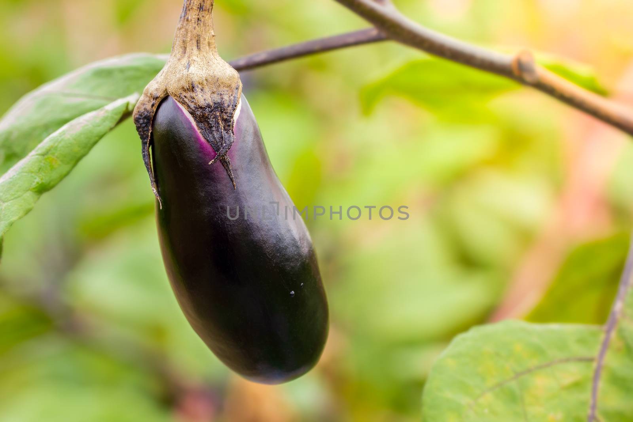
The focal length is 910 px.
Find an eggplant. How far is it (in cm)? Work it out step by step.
Location: (238, 252)
Endpoints: (172, 98), (289, 379)
Size in pixels = √((289 − 172)² + (379 − 98)²) = 304 px
Actual size ≈ 11.1 cm
Distance from the camera = focal length × actual size / size in pixels = 910 × 11.1 / 304 = 33.2 cm
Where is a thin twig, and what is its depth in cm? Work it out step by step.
Location: (307, 48)
Endpoints: (230, 64), (381, 33)
Size in pixels = √((381 − 230)² + (64 − 33)²) = 154 px
Actual size ≈ 6.5 cm
Distance from the camera = focal length × actual size / size in pixels = 910 × 6.5 / 154 = 38.4 cm
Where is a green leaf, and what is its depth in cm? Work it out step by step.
Location: (461, 86)
Endpoints: (361, 94), (596, 77)
Size in pixels = √((596 − 361)² + (94 − 77)²) = 236 px
Actual size ≈ 12.5 cm
Distance from the camera = focal length × actual size / size in pixels = 910 × 12.5 / 236 = 48.2 cm
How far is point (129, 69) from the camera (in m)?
0.386
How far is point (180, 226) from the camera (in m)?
0.328
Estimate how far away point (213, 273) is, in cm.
33.0
